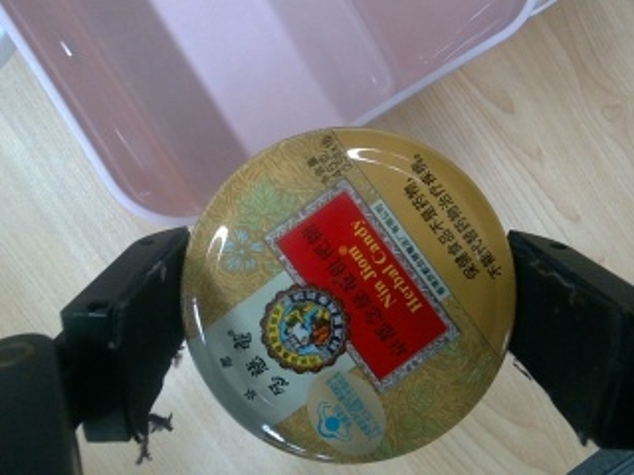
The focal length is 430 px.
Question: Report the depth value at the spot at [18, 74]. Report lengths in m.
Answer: Around 0.237 m.

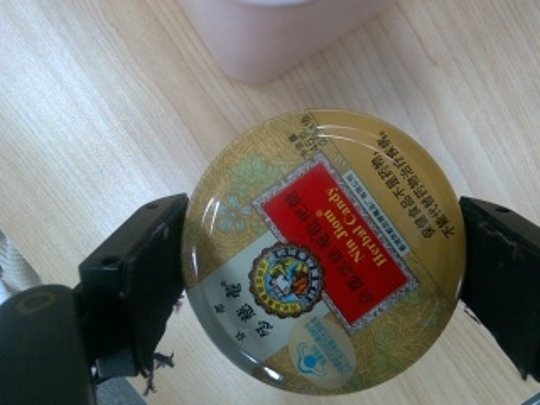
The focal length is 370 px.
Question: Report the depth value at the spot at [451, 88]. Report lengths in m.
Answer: Around 0.211 m.

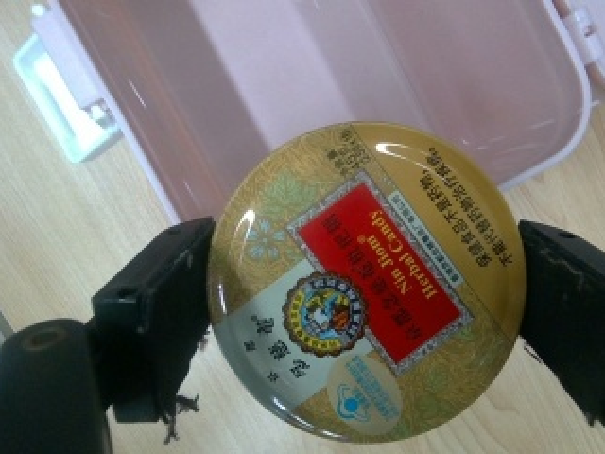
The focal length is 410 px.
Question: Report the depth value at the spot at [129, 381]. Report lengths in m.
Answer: Around 0.070 m.

